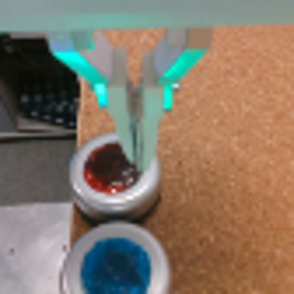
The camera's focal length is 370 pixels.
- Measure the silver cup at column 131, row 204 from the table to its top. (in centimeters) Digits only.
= 4.0
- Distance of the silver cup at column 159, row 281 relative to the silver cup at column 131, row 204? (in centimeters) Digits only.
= 5.5
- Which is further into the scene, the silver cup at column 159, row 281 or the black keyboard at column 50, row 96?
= black keyboard
